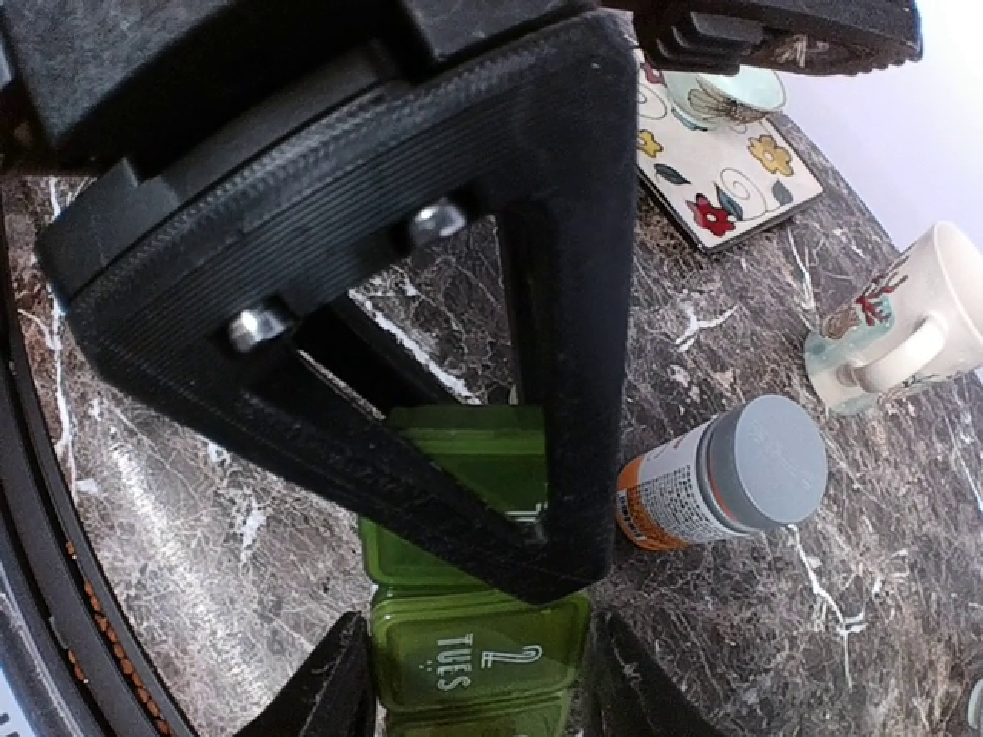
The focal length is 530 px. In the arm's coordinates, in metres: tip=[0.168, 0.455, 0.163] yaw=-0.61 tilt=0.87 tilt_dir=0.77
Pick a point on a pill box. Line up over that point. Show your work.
Pill box: pixel (475, 653)
Going straight down, the gripper lands at: (479, 636)
Offset right in the picture ≈ -0.001 m
Offset up in the picture ≈ -0.003 m
Picture right, in the arm's axes = (cos(yaw), sin(yaw)) = (cos(-0.61), sin(-0.61)) = (0.820, -0.573)
Picture up, in the arm's axes = (-sin(yaw), cos(yaw)) = (0.573, 0.820)
Move = offset right · picture right + offset up · picture up = -0.001 · (0.820, -0.573) + (-0.003) · (0.573, 0.820) = (-0.003, -0.002) m
Target = tip + move = (0.168, 0.455) + (-0.003, -0.002) = (0.165, 0.453) m
Length of the move = √((-0.003)² + (-0.002)²) = 0.004 m
Already lined up (within 0.02 m)? 0.004 < 0.02, so yes
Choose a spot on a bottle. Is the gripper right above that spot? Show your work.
Bottle: pixel (722, 476)
Going straight down, the gripper lands at: (479, 636)
Offset right in the picture ≈ 0.103 m
Offset up in the picture ≈ 0.044 m
Picture right, in the arm's axes = (cos(yaw), sin(yaw)) = (cos(-0.61), sin(-0.61)) = (0.820, -0.573)
Picture up, in the arm's axes = (-sin(yaw), cos(yaw)) = (0.573, 0.820)
Move = offset right · picture right + offset up · picture up = 0.103 · (0.820, -0.573) + 0.044 · (0.573, 0.820) = (0.110, -0.023) m
Target = tip + move = (0.168, 0.455) + (0.110, -0.023) = (0.278, 0.432) m
Length of the move = √(0.110² + (-0.023)²) = 0.112 m
Lined up (within 0.02 m)? 0.112 ≥ 0.02, so no
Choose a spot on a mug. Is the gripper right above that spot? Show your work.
Mug: pixel (899, 324)
Going straight down, the gripper lands at: (479, 636)
Offset right in the picture ≈ 0.267 m
Offset up in the picture ≈ 0.130 m
Picture right, in the arm's axes = (cos(yaw), sin(yaw)) = (cos(-0.61), sin(-0.61)) = (0.820, -0.573)
Picture up, in the arm's axes = (-sin(yaw), cos(yaw)) = (0.573, 0.820)
Move = offset right · picture right + offset up · picture up = 0.267 · (0.820, -0.573) + 0.130 · (0.573, 0.820) = (0.293, -0.046) m
Target = tip + move = (0.168, 0.455) + (0.293, -0.046) = (0.461, 0.409) m
Length of the move = √(0.293² + (-0.046)²) = 0.297 m
Lined up (within 0.02 m)? 0.297 ≥ 0.02, so no
